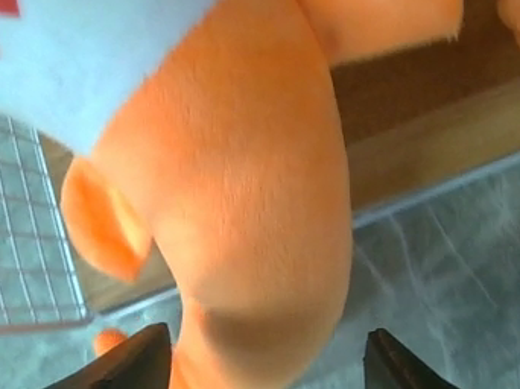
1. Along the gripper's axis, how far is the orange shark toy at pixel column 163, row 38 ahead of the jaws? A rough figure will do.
3 cm
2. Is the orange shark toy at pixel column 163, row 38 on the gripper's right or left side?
left
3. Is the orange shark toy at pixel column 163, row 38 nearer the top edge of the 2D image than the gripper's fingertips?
yes
